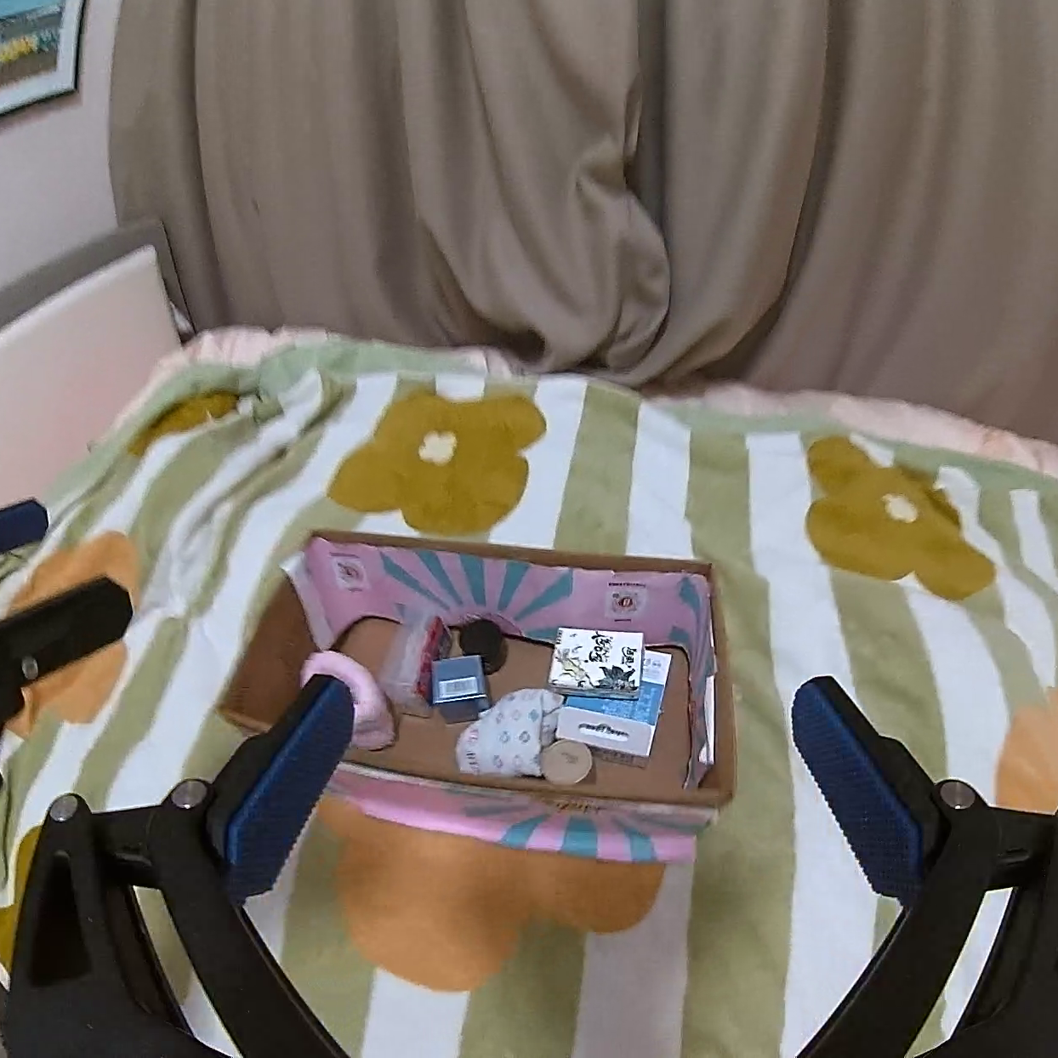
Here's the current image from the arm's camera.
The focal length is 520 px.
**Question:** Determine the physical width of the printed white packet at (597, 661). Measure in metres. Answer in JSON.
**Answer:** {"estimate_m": 0.061}

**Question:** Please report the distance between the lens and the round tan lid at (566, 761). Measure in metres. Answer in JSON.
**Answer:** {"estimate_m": 0.304}

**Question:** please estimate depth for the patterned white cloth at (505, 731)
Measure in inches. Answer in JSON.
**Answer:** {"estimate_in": 12.3}

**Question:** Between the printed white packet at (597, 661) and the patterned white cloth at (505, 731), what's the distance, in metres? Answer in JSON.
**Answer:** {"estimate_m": 0.076}

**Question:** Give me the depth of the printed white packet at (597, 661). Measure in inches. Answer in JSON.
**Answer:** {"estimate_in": 13.2}

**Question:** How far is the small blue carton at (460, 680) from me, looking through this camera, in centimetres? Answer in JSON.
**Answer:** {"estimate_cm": 34.3}

